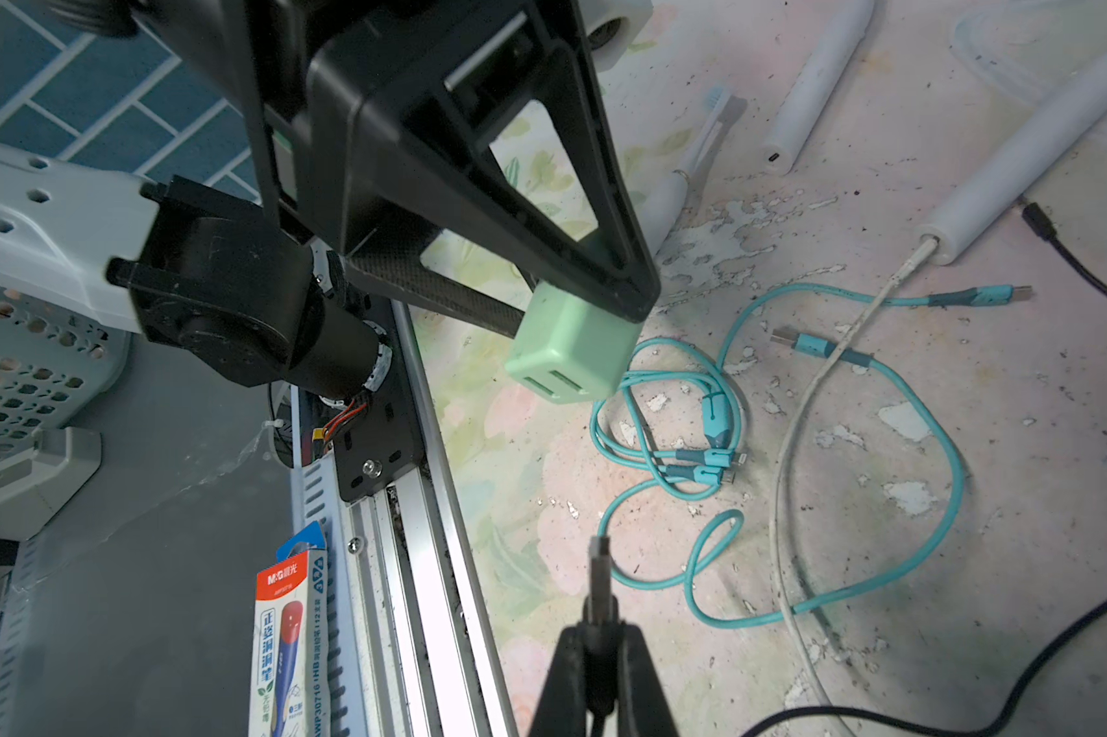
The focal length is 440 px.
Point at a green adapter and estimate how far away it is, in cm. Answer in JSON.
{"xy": [574, 344], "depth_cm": 13.6}
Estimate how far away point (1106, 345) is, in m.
0.20
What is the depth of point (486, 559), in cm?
27.2
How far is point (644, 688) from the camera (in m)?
0.07
